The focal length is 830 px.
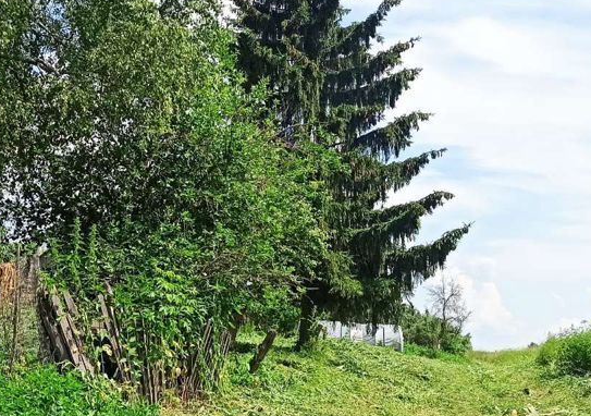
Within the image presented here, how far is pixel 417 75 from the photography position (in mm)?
26379

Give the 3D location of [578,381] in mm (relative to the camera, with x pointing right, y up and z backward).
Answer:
(7489, -4667, -22578)

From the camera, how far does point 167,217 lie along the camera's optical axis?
44.8 ft

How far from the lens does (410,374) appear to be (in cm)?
2320

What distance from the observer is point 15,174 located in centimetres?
1489

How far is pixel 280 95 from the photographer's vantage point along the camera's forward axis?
926 inches

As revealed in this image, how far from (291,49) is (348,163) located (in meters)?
3.62

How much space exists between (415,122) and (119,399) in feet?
59.5

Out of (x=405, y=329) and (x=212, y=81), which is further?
(x=405, y=329)

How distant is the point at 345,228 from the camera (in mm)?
24466

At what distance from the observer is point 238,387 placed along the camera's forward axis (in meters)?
13.7

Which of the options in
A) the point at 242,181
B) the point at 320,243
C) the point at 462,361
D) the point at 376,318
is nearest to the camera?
the point at 242,181

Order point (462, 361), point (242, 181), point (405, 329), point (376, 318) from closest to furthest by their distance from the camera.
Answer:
1. point (242, 181)
2. point (376, 318)
3. point (462, 361)
4. point (405, 329)

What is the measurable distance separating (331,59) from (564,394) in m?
12.1

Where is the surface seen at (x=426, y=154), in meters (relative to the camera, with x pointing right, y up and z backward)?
(3.91, 1.59, -25.99)

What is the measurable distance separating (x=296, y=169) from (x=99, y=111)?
3.82 meters

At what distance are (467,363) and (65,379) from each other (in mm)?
26714

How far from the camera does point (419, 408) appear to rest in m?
17.2

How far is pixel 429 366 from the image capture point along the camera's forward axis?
26.8 metres

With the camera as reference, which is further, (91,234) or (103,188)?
(103,188)

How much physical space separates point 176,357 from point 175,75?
212 inches

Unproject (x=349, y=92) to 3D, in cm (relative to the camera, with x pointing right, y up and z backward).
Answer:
(163, 355, -2643)

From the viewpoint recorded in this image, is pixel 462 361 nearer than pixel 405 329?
Yes
